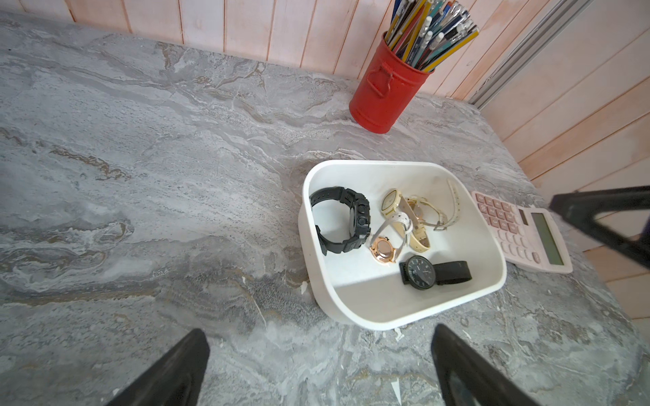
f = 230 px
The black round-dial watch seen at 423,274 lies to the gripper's right.
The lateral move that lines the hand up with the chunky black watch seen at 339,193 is 2.5 centimeters right.
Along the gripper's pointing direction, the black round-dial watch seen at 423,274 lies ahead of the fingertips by 15.5 centimeters.
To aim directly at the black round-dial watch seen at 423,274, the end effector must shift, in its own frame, down.
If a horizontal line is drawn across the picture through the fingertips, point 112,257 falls above it.
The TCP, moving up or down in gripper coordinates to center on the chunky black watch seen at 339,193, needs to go 2.5 centimeters down.
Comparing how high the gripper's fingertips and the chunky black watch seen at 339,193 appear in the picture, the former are lower.
